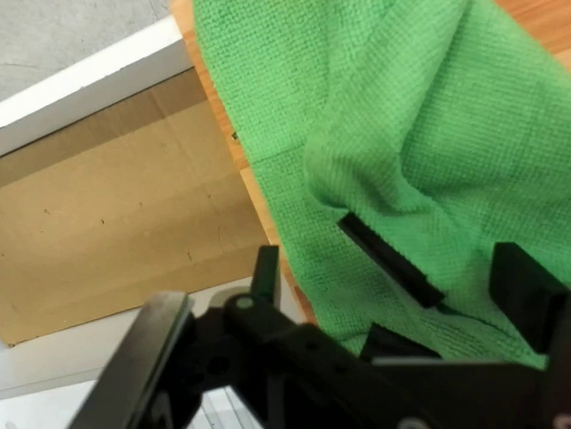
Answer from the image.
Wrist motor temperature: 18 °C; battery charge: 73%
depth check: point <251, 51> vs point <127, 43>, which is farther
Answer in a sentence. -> Of point <251, 51> and point <127, 43>, the one sitting further away is point <127, 43>.
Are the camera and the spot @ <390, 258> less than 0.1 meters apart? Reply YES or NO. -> NO.
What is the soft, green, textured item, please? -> A cloth or towel
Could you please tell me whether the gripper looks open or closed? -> It looks open
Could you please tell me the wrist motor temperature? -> The wrist motor temperature is 18 °C.
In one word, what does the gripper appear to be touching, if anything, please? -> Cloth
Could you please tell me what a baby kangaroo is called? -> A joey
